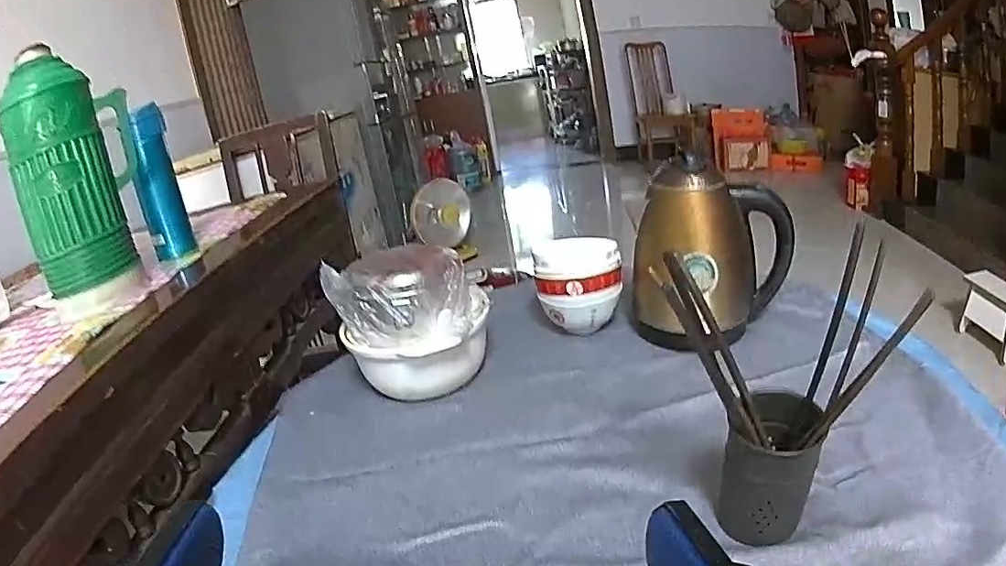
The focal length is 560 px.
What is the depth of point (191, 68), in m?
2.241
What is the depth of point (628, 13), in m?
3.805
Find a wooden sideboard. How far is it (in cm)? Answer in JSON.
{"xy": [84, 420], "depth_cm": 41.0}
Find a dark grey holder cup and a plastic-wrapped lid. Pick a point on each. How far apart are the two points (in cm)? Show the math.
Dark grey holder cup: pixel (771, 471), depth ≈ 33.4 cm
Plastic-wrapped lid: pixel (414, 329), depth ≈ 60.9 cm
Gap in the image plane ≈ 27.6 cm
Depth gap = 60.9 − 33.4 = 27.5 cm
Distance = √(gap in the image plane² + depth gap²) = √(27.6² + 27.5²) = 39.0 cm
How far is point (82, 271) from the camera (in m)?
0.554
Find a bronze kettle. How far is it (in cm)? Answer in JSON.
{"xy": [702, 255], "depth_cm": 58.1}
